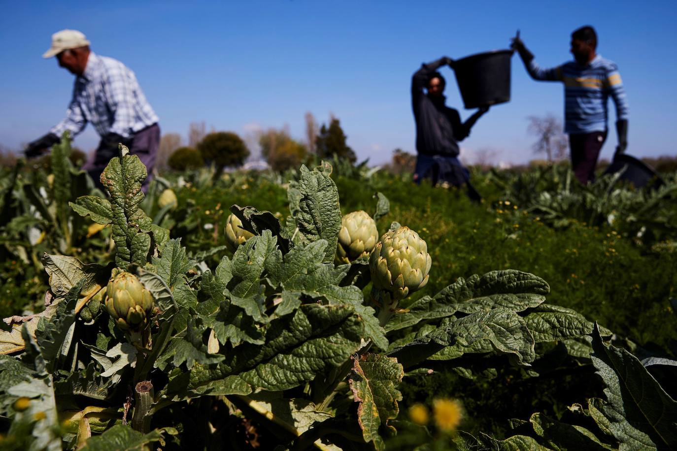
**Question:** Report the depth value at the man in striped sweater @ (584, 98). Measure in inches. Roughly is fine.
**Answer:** ~161 inches

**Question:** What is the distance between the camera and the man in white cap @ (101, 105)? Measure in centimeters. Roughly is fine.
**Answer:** ~335 centimeters

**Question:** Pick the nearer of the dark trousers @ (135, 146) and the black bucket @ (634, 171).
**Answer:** the dark trousers

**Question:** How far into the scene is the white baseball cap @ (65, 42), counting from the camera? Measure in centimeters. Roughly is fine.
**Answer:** ~321 centimeters

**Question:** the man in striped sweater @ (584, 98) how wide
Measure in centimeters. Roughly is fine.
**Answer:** ~41 centimeters

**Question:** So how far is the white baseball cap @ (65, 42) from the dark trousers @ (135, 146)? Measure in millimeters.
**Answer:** ~655 millimeters

